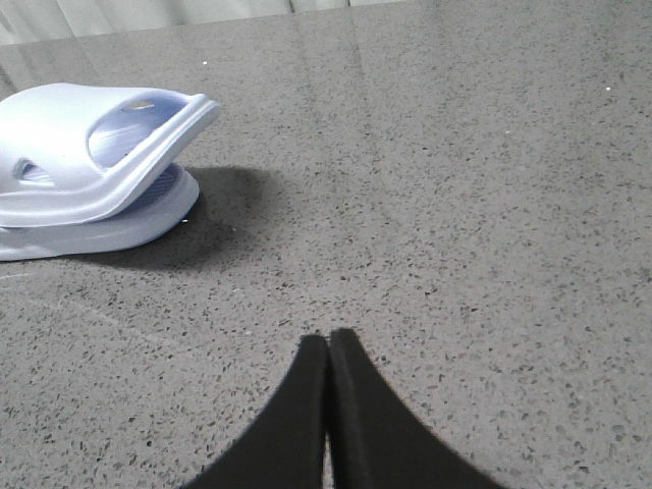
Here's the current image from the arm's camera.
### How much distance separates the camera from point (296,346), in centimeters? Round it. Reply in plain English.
The distance from the camera to point (296,346) is 23 centimeters.

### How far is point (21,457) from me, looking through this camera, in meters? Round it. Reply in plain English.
Relative to the camera, point (21,457) sits at a depth of 0.22 meters.

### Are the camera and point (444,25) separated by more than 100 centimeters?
No.

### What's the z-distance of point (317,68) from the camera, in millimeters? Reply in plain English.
Along the camera's viewing axis, point (317,68) is 466 millimeters out.

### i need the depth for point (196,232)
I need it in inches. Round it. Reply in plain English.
The range from the camera to point (196,232) is 13 inches.

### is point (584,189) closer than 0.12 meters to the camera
No.

